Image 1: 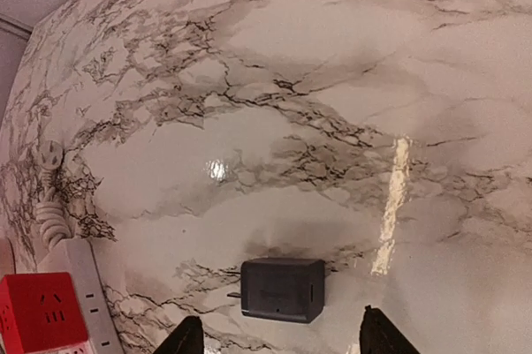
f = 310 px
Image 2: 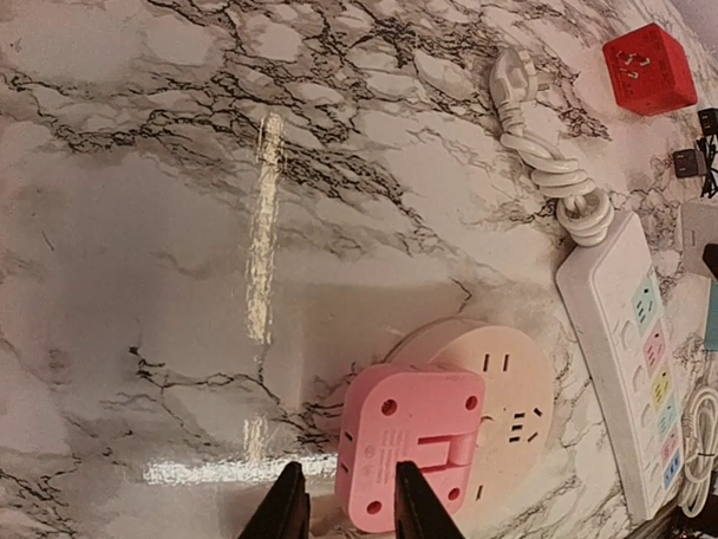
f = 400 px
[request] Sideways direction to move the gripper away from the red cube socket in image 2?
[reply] left
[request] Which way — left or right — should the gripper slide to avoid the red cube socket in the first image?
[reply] right
